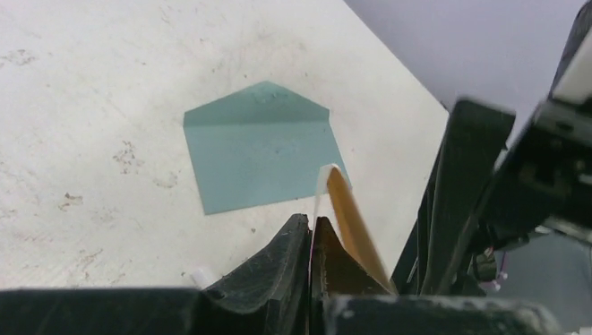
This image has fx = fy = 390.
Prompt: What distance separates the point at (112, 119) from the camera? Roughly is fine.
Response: 44 cm or so.

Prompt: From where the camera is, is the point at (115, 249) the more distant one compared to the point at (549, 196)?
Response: Yes

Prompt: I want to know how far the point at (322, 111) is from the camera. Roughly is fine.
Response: I'd estimate 58 cm.

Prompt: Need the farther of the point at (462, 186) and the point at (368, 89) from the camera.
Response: The point at (368, 89).

